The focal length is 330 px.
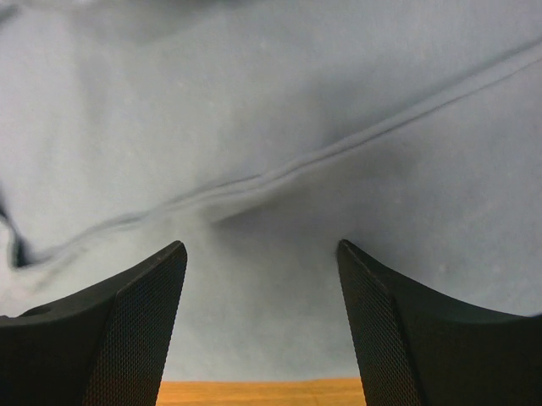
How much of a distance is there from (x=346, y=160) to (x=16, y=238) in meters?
0.220

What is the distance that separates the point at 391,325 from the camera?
8.4cm

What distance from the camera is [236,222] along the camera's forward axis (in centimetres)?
16.4

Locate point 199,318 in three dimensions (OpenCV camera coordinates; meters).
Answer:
(-0.043, 0.066, 0.193)

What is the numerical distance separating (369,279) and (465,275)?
2.46 inches

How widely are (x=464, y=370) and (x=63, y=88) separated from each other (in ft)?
0.660

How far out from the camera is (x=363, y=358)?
112 mm

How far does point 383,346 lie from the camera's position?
3.57 inches

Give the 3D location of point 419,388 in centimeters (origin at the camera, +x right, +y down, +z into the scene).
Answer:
(3.1, 3.9, 6.9)

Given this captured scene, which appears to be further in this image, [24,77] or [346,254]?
[24,77]

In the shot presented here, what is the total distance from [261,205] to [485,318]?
0.107 metres

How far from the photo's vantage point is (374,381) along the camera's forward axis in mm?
100

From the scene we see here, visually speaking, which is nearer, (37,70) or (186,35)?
(186,35)

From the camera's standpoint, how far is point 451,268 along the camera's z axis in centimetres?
14.0

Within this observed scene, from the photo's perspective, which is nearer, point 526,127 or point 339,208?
point 526,127

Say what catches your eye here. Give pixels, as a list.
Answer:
- worktop (262, 393)

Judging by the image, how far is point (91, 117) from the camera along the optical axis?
0.170 meters

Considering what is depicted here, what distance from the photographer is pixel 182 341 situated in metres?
0.204
